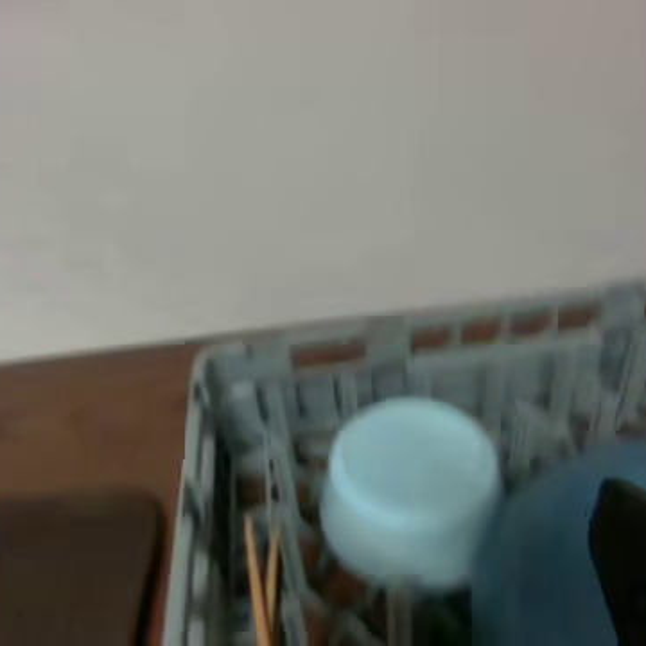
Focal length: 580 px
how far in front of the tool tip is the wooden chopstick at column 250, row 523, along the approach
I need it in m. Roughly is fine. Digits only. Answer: 0.23
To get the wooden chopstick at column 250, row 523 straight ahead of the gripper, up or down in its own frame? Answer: down
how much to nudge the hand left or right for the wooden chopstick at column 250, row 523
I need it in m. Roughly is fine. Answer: left by 0.03
